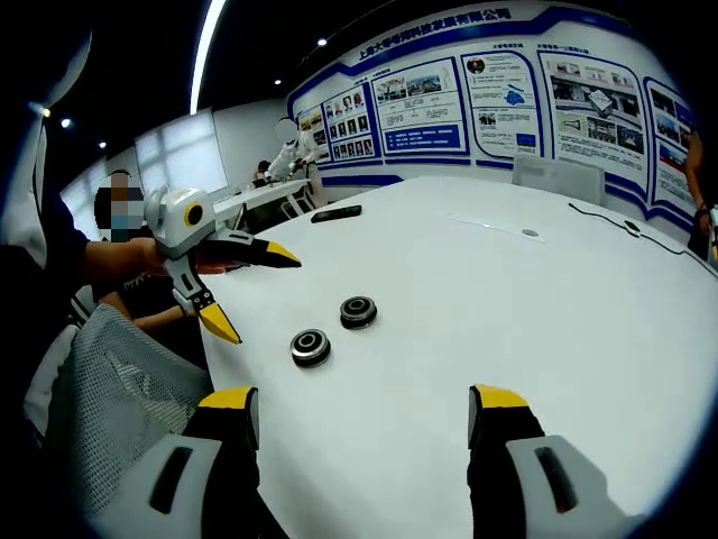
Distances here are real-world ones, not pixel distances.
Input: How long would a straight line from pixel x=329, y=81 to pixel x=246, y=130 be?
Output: Just about 1.80 meters.
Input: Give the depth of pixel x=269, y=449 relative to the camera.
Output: About 0.15 meters.
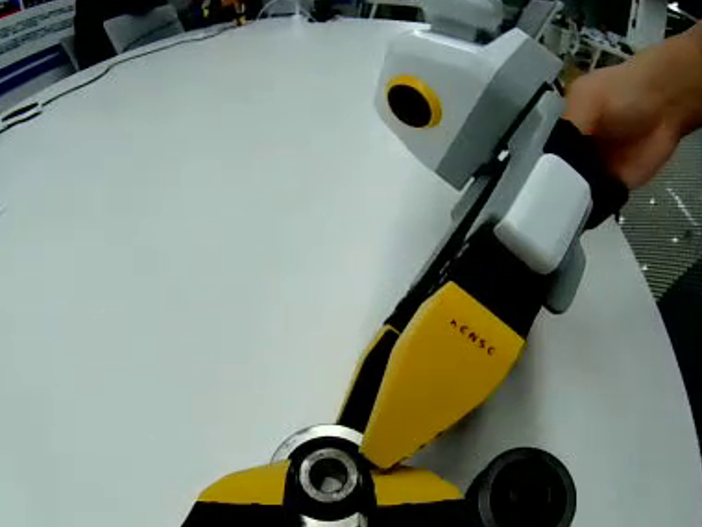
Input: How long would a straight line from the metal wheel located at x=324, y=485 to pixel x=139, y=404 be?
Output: Just about 0.09 meters.
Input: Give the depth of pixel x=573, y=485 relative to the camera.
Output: About 0.11 meters.
